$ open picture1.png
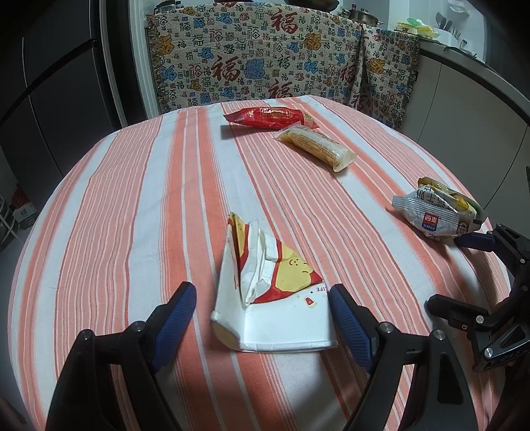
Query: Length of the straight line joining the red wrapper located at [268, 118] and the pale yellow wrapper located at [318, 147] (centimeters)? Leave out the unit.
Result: 8.3
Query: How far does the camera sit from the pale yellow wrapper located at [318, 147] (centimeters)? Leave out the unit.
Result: 20.4
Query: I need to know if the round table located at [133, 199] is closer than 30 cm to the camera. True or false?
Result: True.
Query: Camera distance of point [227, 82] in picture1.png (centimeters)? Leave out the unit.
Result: 68.6
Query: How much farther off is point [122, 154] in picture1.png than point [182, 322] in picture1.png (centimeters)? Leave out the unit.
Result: 13.3
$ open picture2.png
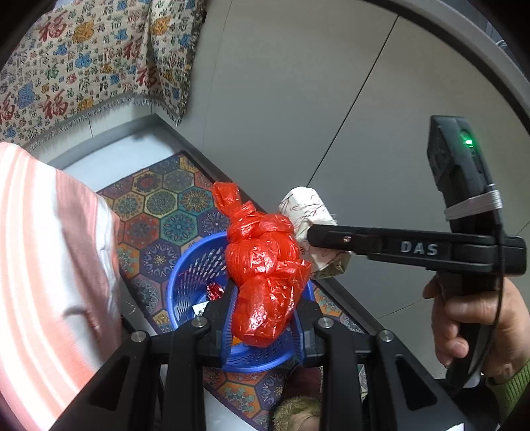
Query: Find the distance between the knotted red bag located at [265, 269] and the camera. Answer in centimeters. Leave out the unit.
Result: 10.4
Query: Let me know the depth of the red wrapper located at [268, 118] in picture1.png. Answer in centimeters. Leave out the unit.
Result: 23.7
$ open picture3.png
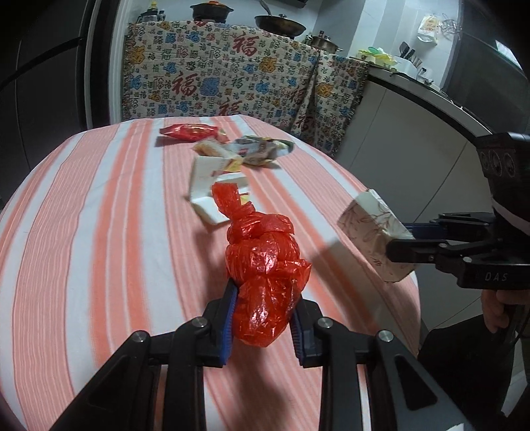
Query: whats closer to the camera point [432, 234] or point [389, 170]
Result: point [432, 234]
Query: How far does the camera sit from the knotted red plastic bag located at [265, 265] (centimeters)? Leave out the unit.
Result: 10.5
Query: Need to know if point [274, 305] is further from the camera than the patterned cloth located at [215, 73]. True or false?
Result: False.
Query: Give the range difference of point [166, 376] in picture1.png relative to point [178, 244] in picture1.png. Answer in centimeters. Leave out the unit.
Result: -5.6
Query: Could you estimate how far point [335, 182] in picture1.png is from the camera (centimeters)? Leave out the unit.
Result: 19.1
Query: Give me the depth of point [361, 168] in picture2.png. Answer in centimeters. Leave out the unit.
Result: 35.5
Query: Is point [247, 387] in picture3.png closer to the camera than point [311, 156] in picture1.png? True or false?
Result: True.
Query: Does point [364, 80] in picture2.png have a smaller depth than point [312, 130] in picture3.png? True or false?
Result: True.
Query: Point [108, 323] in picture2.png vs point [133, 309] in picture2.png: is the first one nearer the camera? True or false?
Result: True.
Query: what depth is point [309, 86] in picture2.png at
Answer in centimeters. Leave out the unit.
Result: 32.8
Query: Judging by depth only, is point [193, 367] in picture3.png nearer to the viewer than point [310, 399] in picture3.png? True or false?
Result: True.
